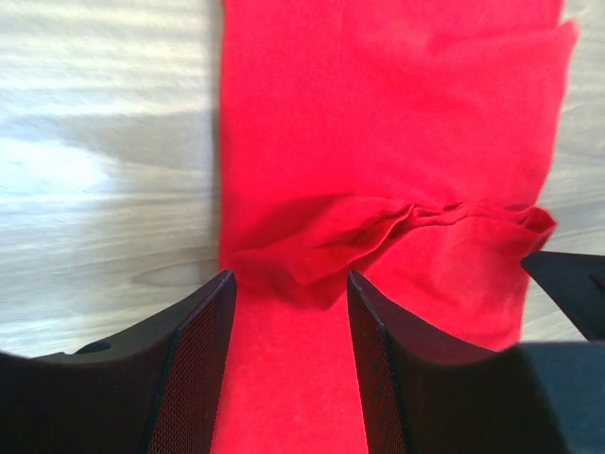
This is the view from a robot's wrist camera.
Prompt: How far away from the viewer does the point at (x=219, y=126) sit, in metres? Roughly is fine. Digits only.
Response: 0.19

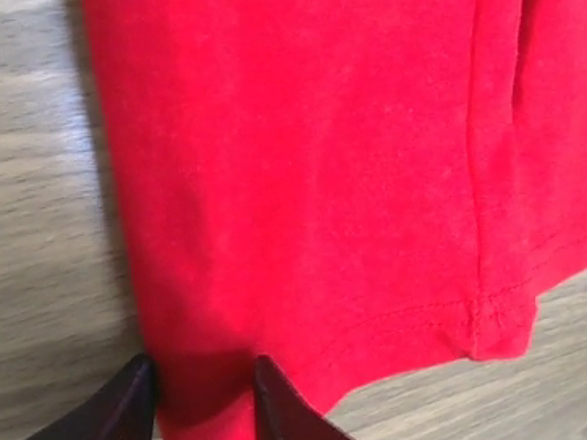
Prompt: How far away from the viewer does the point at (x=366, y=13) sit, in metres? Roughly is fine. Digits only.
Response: 0.14

